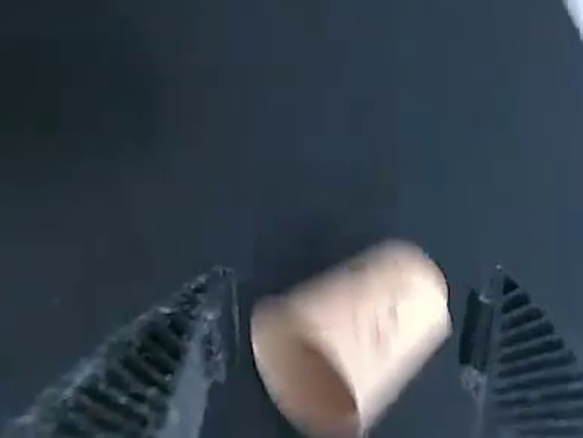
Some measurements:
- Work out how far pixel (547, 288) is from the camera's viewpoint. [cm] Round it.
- 49 cm
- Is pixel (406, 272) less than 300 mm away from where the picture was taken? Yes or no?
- No
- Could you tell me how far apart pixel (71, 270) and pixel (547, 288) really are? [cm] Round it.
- 34 cm
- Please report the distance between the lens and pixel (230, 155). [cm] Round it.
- 34 cm
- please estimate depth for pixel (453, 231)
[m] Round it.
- 0.44 m
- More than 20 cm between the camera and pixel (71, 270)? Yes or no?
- Yes
